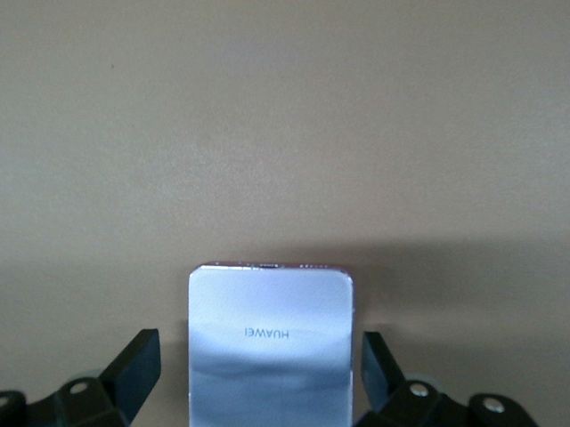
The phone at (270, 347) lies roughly 1.8 cm from the fingertips.
